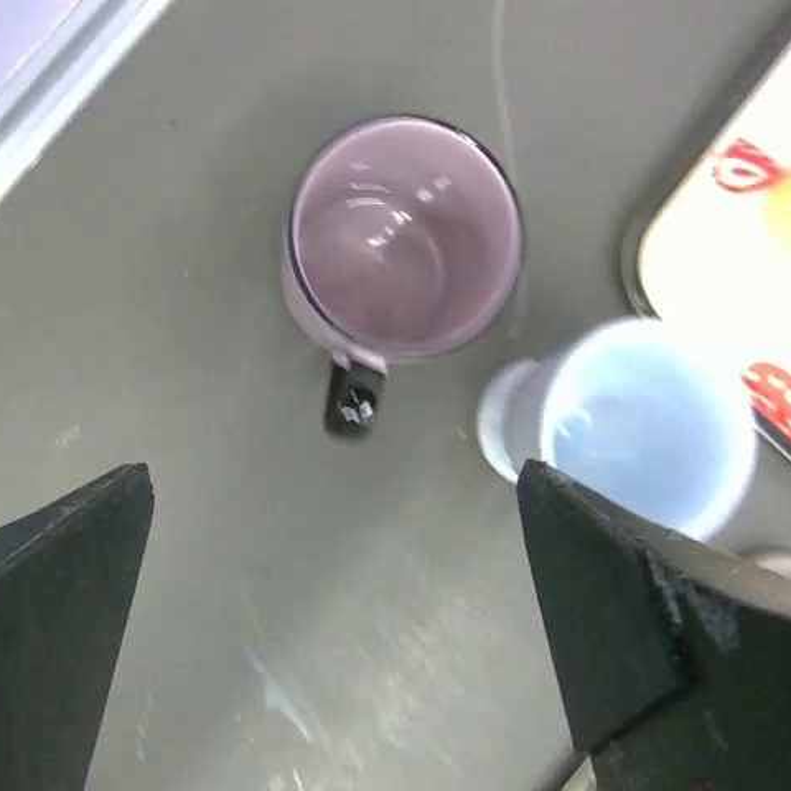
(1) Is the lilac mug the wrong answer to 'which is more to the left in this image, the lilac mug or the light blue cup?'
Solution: No
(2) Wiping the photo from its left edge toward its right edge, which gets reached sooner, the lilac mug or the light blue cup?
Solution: The lilac mug
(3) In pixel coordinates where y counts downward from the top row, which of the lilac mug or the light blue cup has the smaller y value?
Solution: The lilac mug
